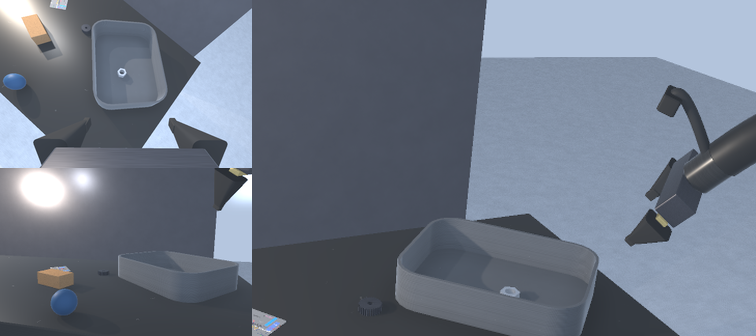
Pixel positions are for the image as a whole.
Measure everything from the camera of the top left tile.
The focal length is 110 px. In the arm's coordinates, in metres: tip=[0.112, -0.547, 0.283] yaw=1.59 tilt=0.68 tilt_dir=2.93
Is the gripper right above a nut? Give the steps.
Nut: pixel (121, 70)
Going straight down, the gripper lands at: (117, 125)
Offset right in the picture: about 0.005 m
Offset up in the picture: about 0.176 m
Picture right, in the arm's axes = (cos(yaw), sin(yaw)) = (cos(1.59), sin(1.59)) = (-0.019, 1.000)
Picture up, in the arm's axes = (-sin(yaw), cos(yaw)) = (-1.000, -0.019)
Move = offset right * picture right + offset up * picture up = 0.005 * (-0.019, 1.000) + 0.176 * (-1.000, -0.019) = (-0.176, 0.002) m
Target = tip + move = (0.112, -0.547) + (-0.176, 0.002) = (-0.064, -0.545) m
Length of the move = sqrt((-0.176)^2 + 0.002^2) = 0.176 m
Lined up (within 0.02 m)? 0.176 >= 0.02, so no
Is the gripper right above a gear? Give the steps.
Gear: pixel (86, 29)
Going straight down, the gripper lands at: (117, 125)
Offset right in the picture: about -0.124 m
Offset up in the picture: about 0.323 m
Picture right, in the arm's axes = (cos(yaw), sin(yaw)) = (cos(1.59), sin(1.59)) = (-0.019, 1.000)
Picture up, in the arm's axes = (-sin(yaw), cos(yaw)) = (-1.000, -0.019)
Move = offset right * picture right + offset up * picture up = -0.124 * (-0.019, 1.000) + 0.323 * (-1.000, -0.019) = (-0.321, -0.130) m
Target = tip + move = (0.112, -0.547) + (-0.321, -0.130) = (-0.209, -0.677) m
Length of the move = sqrt((-0.321)^2 + (-0.130)^2) = 0.346 m
Lined up (within 0.02 m)? 0.346 >= 0.02, so no
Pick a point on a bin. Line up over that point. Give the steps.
Bin: pixel (131, 56)
Going straight down, the gripper lands at: (117, 125)
Offset right in the picture: about 0.039 m
Offset up in the picture: about 0.239 m
Picture right, in the arm's axes = (cos(yaw), sin(yaw)) = (cos(1.59), sin(1.59)) = (-0.019, 1.000)
Picture up, in the arm's axes = (-sin(yaw), cos(yaw)) = (-1.000, -0.019)
Move = offset right * picture right + offset up * picture up = 0.039 * (-0.019, 1.000) + 0.239 * (-1.000, -0.019) = (-0.240, 0.034) m
Target = tip + move = (0.112, -0.547) + (-0.240, 0.034) = (-0.128, -0.513) m
Length of the move = sqrt((-0.240)^2 + 0.034^2) = 0.242 m
Lined up to begin with (within 0.02 m)? 0.242 >= 0.02, so no
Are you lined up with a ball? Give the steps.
Ball: pixel (14, 81)
Going straight down, the gripper lands at: (117, 125)
Offset right in the picture: about -0.264 m
Offset up in the picture: about 0.101 m
Picture right, in the arm's axes = (cos(yaw), sin(yaw)) = (cos(1.59), sin(1.59)) = (-0.019, 1.000)
Picture up, in the arm's axes = (-sin(yaw), cos(yaw)) = (-1.000, -0.019)
Move = offset right * picture right + offset up * picture up = -0.264 * (-0.019, 1.000) + 0.101 * (-1.000, -0.019) = (-0.096, -0.266) m
Target = tip + move = (0.112, -0.547) + (-0.096, -0.266) = (0.016, -0.813) m
Length of the move = sqrt((-0.096)^2 + (-0.266)^2) = 0.283 m
Lined up (within 0.02 m)? 0.283 >= 0.02, so no
